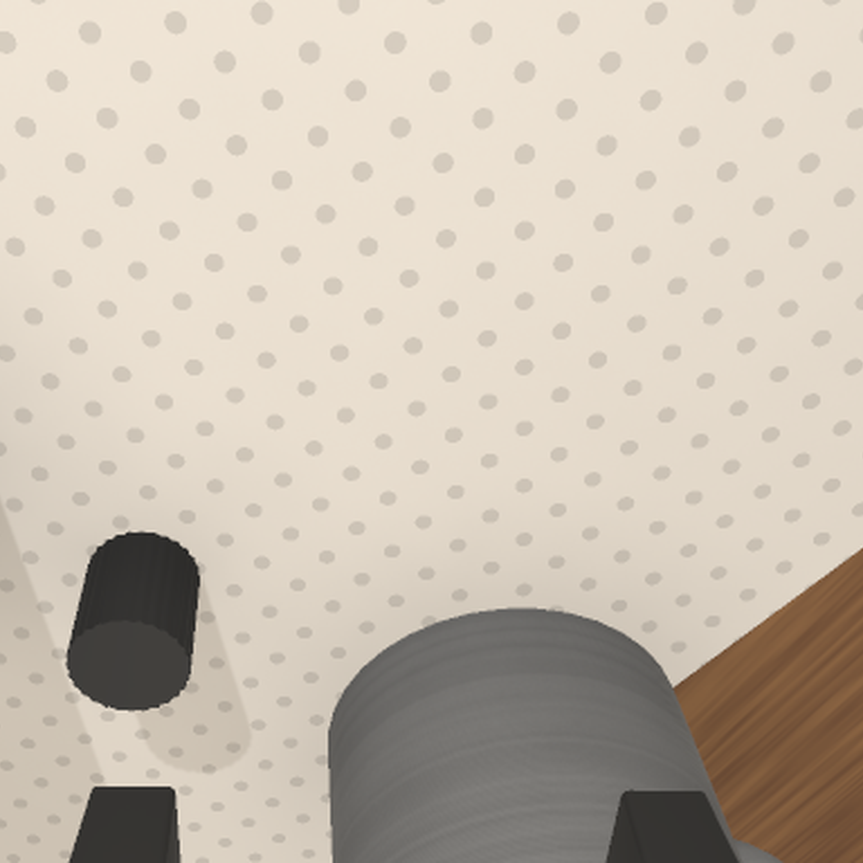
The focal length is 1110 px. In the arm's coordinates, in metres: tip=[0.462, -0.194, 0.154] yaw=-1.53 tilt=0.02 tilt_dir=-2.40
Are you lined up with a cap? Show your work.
Cap: at (135, 623)
Spot straight below the gripper: (343, 326)
Offset right in the picture ≈ -0.041 m
Offset up in the picture ≈ -0.051 m
Picture right, in the arm's axes = (cos(yaw), sin(yaw)) = (cos(-1.53), sin(-1.53)) = (0.041, -0.999)
Picture up, in the arm's axes = (-sin(yaw), cos(yaw)) = (0.999, 0.041)
Move = offset right * picture right + offset up * picture up = -0.041 * (0.041, -0.999) + (-0.051) * (0.999, 0.041) = (-0.053, 0.039) m
New position = tip + move = (0.462, -0.194) + (-0.053, 0.039) = (0.409, -0.155) m
Distance to move = sqrt((-0.053)^2 + 0.039^2) = 0.066 m
Lined up (within 0.02 m)? 0.066 >= 0.02, so no
